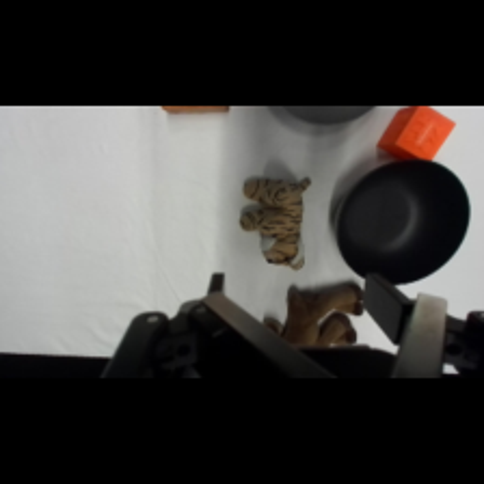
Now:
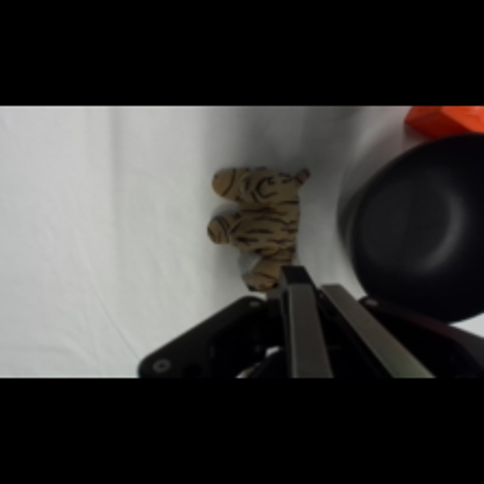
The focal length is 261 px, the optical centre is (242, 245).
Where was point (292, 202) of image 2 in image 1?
[298, 203]
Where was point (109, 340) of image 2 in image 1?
[167, 298]
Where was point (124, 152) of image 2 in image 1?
[183, 168]
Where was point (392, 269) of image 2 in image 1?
[368, 249]
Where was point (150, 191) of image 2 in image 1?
[200, 194]
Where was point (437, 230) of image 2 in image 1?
[401, 221]
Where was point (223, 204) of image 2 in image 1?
[250, 203]
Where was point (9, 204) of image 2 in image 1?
[104, 202]
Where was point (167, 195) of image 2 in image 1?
[211, 197]
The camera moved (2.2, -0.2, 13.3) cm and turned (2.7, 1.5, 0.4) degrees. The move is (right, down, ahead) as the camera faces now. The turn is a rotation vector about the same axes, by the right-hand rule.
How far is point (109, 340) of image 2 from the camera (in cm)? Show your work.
Match in image 1: (167, 298)
Lens distortion: small
Corrected for the turn = (167, 298) rotated by (-2.7, -1.5, -0.4) degrees = (159, 312)
Shift in x = 159 - 109 = 50 px
Pixels from centre = 159 - 242 = -83 px
Depth = (focal length × move right - pixels from centre × move ahead) / shift = (261 × 2.2 - (-83) × 13.3) / 50 = (574.2 - (-1103.9)) / 50 = 1678.1 / 50 = 33.6 cm
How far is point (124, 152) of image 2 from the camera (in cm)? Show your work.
Match in image 1: (183, 168)
Lens distortion: small
Corrected for the turn = (183, 168) rotated by (-2.7, -1.5, -0.4) degrees = (176, 181)
Shift in x = 176 - 124 = 52 px
Pixels from centre = 176 - 242 = -66 px
Depth = (focal length × move right - pixels from centre × move ahead) / shift = (261 × 2.2 - (-66) × 13.3) / 52 = (574.2 - (-877.8)) / 52 = 1452 / 52 = 27.9 cm
